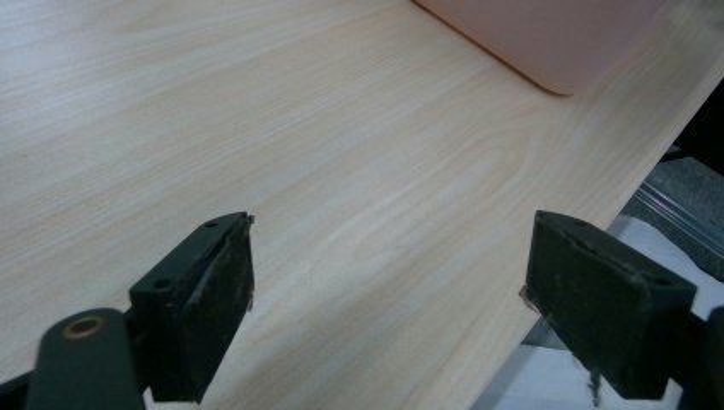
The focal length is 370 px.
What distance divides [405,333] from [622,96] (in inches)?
8.89

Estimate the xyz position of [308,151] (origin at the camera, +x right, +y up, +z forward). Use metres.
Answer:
(-0.025, 0.025, 0.174)

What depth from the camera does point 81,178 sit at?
147 mm

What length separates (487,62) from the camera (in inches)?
9.40

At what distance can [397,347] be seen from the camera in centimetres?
13.3

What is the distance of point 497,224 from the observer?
0.170 metres

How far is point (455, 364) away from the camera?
133mm

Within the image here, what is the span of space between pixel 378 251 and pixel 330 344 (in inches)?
1.62

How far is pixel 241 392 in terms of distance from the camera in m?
0.117

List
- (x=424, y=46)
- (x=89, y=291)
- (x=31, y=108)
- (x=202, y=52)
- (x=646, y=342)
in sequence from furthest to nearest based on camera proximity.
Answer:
1. (x=424, y=46)
2. (x=202, y=52)
3. (x=31, y=108)
4. (x=89, y=291)
5. (x=646, y=342)

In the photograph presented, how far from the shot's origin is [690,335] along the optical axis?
62 millimetres

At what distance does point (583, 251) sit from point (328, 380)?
88 millimetres

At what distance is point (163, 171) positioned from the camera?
0.509 feet

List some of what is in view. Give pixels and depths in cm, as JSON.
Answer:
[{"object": "box", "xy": [545, 43], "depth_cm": 21.6}]

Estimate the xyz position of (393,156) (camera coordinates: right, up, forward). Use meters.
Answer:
(0.015, 0.024, 0.182)

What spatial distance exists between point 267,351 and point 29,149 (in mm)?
128

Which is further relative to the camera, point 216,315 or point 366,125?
point 366,125

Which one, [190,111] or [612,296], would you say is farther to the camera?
[190,111]
